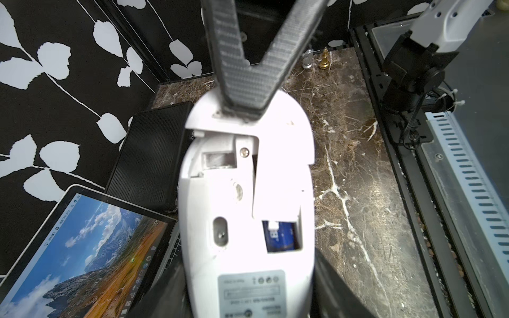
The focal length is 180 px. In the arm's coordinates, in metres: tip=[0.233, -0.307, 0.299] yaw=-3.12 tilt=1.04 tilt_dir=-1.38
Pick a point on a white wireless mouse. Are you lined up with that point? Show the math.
White wireless mouse: at (242, 198)
Going straight down, the gripper lands at: (250, 255)
Gap right in the image ≈ 0.007 m, ignoring height (the point only appears left of the landing spot because of the viewpoint)
Gap up in the image ≈ 0.017 m
Image right, in the arm's axes = (cos(yaw), sin(yaw)) = (cos(-3.12), sin(-3.12)) = (-1.000, -0.022)
Image up, in the arm's axes = (-sin(yaw), cos(yaw)) = (0.022, -1.000)
Move = gap right × image right + gap up × image up = 0.007 × (-1.000, -0.022) + 0.017 × (0.022, -1.000) = (-0.007, -0.017) m
Target = tip + move = (0.233, -0.307) + (-0.007, -0.017) = (0.226, -0.324) m
Distance to move = √((-0.007)² + (-0.017)²) = 0.018 m
Lined up (within 0.02 m)? 0.018 < 0.02, so yes
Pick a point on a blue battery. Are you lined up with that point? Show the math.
Blue battery: at (280, 237)
Going straight down, the gripper lands at: (250, 255)
Gap right in the image ≈ 0.020 m
Gap up in the image ≈ 0.005 m
Image right, in the arm's axes = (cos(yaw), sin(yaw)) = (cos(-3.12), sin(-3.12)) = (-1.000, -0.022)
Image up, in the arm's axes = (-sin(yaw), cos(yaw)) = (0.022, -1.000)
Move = gap right × image right + gap up × image up = 0.020 × (-1.000, -0.022) + 0.005 × (0.022, -1.000) = (-0.020, -0.005) m
Target = tip + move = (0.233, -0.307) + (-0.020, -0.005) = (0.213, -0.312) m
Distance to move = √((-0.020)² + (-0.005)²) = 0.021 m
Lined up (within 0.02 m)? 0.021 ≥ 0.02, so no
